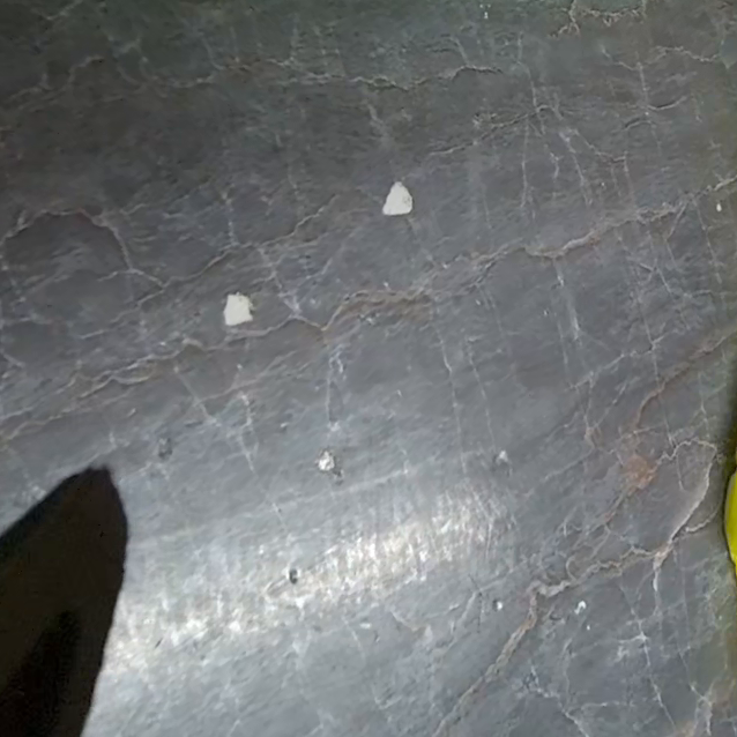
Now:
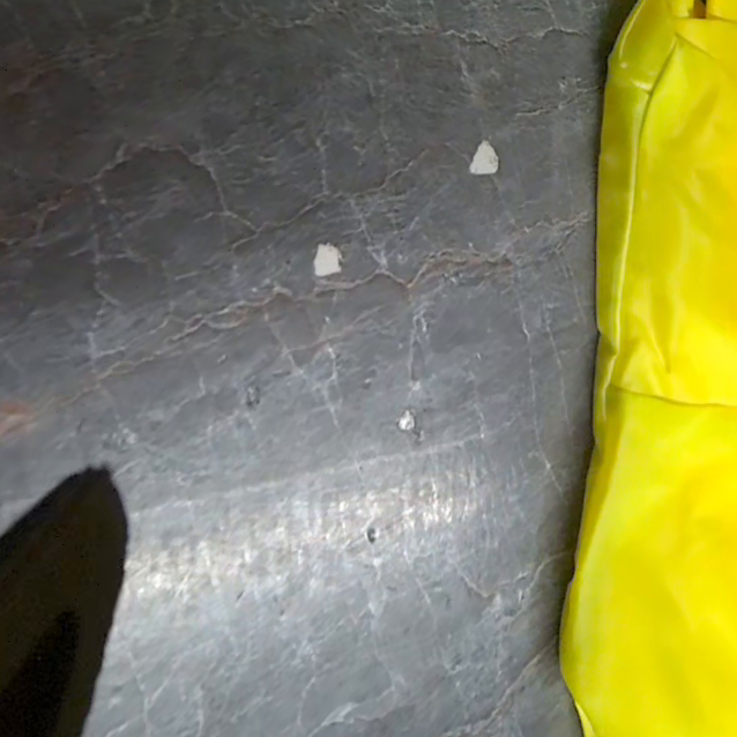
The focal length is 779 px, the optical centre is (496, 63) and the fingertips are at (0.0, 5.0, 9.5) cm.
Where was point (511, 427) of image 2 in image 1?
[435, 461]
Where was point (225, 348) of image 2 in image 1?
[135, 402]
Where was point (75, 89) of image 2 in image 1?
out of view
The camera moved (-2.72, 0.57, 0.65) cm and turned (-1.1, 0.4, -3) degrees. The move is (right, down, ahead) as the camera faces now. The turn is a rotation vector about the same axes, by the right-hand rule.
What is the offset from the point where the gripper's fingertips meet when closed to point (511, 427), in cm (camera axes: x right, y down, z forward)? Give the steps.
In image 1: (435, 461)
Lens distortion: small
Corrected for the turn = (435, 461) rotated by (1.1, -0.4, 3) degrees = (410, 439)
Parallax in x = 410 - 511 = -101 px
Pixels from centre = 410 - 496 = -86 px
Depth = (focal length * move right - pixels from centre * move ahead) / parallax = (779 * (-2.72) - (-86) * 0.65) / (-101) = (-2118.88 - (-55.9)) / (-101) = -2062.98 / (-101) = 20.4 cm
Right of the camera ≈ 0.4 cm
Down from the camera ≈ 8.9 cm
Offset = (right, down, depth) - fingertips = (0.4, 8.9, 20.4) - (0.0, 5.0, 9.5) = (0.4, 3.9, 10.9) cm
Between the fingers? no
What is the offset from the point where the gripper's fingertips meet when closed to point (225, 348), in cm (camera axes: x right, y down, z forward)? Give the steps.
In image 1: (135, 402)
Lens distortion: small
Corrected for the turn = (135, 402) rotated by (1.1, -0.4, 3) degrees = (114, 366)
Parallax in x = 114 - 225 = -111 px
Pixels from centre = 114 - 496 = -382 px
Depth = (focal length * move right - pixels from centre * move ahead) / parallax = (779 * (-2.72) - (-382) * 0.65) / (-111) = (-2118.88 - (-248.3)) / (-111) = -1870.58 / (-111) = 16.9 cm
Right of the camera ≈ -5.8 cm
Down from the camera ≈ 5.8 cm
Offset = (right, down, depth) - fingertips = (-5.8, 5.8, 16.9) - (0.0, 5.0, 9.5) = (-5.8, 0.8, 7.4) cm
Between the fingers? no
